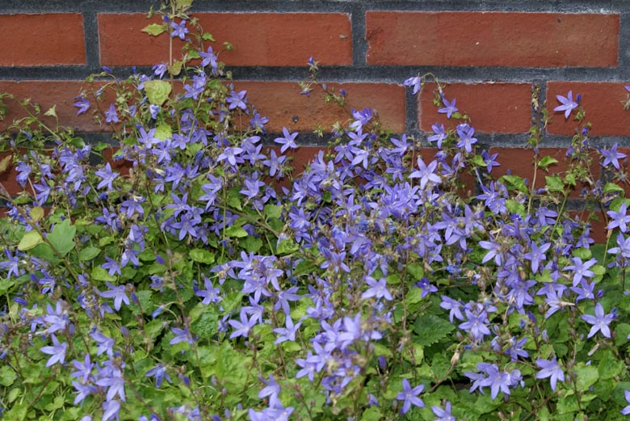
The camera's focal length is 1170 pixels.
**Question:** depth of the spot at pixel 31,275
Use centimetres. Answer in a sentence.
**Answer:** The photo places the spot at pixel 31,275 at a depth of 97.5 cm.

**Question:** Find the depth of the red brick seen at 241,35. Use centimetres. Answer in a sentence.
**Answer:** From where the picture was taken, the red brick seen at 241,35 is about 105.3 cm away.

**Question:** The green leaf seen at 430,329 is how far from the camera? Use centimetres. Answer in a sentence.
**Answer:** The green leaf seen at 430,329 is at a depth of 93.7 cm.

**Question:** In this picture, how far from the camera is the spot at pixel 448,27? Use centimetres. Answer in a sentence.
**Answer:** From the viewpoint of this photo, the spot at pixel 448,27 is 103.7 cm away.

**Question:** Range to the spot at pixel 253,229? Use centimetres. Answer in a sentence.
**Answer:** The distance between the lens and the spot at pixel 253,229 is 103.3 cm.

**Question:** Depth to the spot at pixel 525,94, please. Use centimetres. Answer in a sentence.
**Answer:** The z-distance from the camera to the spot at pixel 525,94 is 104.5 cm.

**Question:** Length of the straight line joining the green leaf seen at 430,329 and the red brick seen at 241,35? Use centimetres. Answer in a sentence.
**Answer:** Going straight from the green leaf seen at 430,329 to the red brick seen at 241,35 covers 32.0 cm.

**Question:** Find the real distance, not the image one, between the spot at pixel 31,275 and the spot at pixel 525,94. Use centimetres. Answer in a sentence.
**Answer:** The distance of the spot at pixel 31,275 from the spot at pixel 525,94 is about 45.8 cm.

